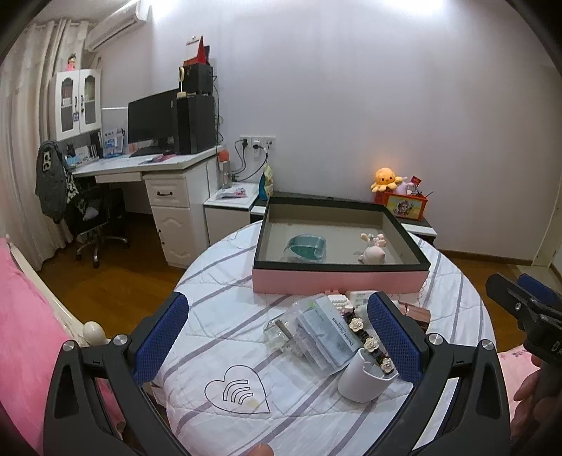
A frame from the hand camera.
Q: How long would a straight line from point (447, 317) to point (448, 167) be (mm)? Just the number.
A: 1505
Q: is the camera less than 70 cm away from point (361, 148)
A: No.
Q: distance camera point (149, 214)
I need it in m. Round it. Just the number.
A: 1.90
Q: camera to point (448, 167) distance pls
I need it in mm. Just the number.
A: 1181
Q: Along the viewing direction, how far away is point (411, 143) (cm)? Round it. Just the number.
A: 118
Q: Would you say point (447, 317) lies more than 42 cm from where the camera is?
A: No.
